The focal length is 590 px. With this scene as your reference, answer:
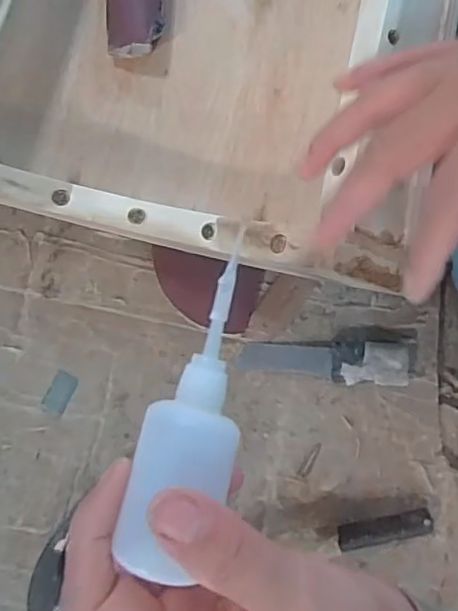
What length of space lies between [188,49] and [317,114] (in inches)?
4.37

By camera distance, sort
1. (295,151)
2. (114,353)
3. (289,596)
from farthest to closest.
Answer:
(114,353), (295,151), (289,596)

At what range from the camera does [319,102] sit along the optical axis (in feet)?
1.115

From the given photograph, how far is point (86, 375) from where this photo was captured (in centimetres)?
40.2

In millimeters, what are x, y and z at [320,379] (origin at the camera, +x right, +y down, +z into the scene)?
(59, 42, 408)

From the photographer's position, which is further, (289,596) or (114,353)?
(114,353)

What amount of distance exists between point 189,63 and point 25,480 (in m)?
0.288

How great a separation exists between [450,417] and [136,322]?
0.214 metres

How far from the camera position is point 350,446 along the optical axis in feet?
1.347

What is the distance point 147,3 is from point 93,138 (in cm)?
10.0

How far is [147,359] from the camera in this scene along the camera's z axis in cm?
40.3

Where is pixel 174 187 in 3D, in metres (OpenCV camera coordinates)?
(-0.036, -0.080, 0.378)

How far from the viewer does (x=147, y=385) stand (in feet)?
1.326

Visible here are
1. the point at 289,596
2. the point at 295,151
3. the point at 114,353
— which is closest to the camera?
the point at 289,596

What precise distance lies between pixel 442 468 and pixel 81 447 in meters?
0.228

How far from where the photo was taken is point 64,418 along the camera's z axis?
1.321 ft

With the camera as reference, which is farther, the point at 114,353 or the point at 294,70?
the point at 114,353

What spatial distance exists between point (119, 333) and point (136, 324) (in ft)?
0.040

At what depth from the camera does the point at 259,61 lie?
363 millimetres

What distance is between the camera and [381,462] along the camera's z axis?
16.22 inches

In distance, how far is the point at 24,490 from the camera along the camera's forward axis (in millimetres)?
405

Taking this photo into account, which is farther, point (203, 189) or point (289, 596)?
point (203, 189)

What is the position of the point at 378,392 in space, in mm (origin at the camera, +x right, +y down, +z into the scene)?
(97, 50, 410)
